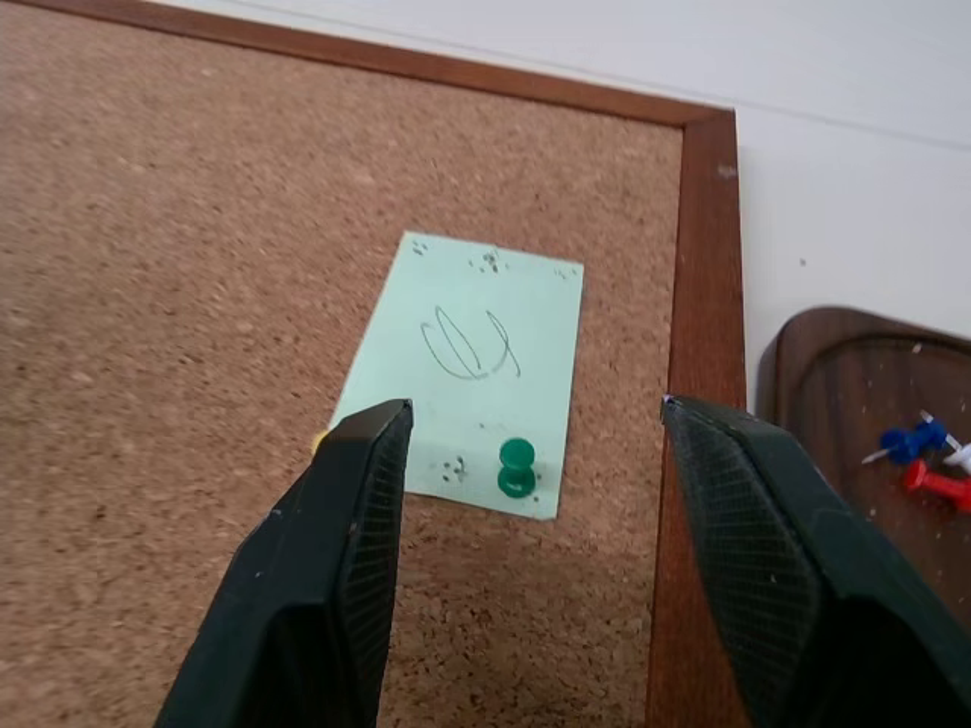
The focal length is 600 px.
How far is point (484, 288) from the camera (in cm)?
15.7
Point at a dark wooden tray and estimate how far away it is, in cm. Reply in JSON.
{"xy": [857, 375], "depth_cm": 15.1}
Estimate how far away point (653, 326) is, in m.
0.153
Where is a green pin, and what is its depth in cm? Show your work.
Pixel: (518, 478)
Edge pixels: (516, 439), (516, 496)
Apparent size = 496 − 439 = 57 px
Real size ≈ 1.2 cm
Depth = focal length × real size / apparent size = 600 × 1.2 / 57 = 12.6 cm
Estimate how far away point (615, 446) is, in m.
0.131
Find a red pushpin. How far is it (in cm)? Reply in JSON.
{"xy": [918, 478], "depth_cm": 13.0}
